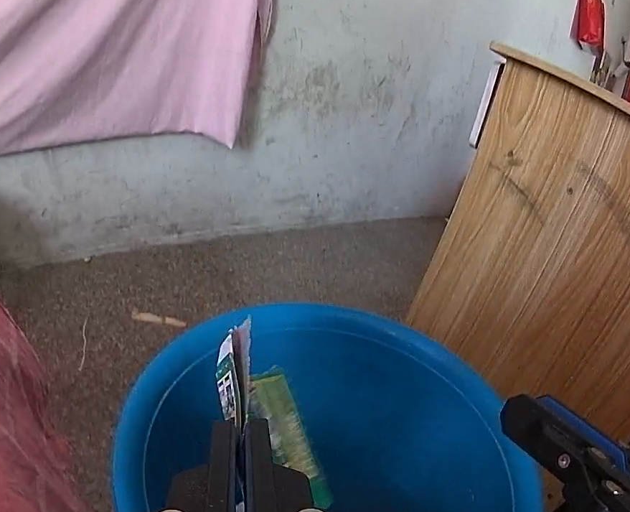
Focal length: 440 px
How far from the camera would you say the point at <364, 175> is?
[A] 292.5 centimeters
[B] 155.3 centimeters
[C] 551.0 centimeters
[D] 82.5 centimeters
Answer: [B] 155.3 centimeters
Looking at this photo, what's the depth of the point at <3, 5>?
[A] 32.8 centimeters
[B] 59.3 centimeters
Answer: [B] 59.3 centimeters
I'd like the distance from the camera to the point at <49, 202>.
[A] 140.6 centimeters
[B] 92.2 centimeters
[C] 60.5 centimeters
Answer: [B] 92.2 centimeters
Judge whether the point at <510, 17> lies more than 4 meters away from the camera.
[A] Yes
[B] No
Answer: [B] No
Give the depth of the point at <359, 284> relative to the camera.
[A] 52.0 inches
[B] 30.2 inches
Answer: [A] 52.0 inches
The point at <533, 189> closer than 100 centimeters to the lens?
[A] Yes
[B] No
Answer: [A] Yes
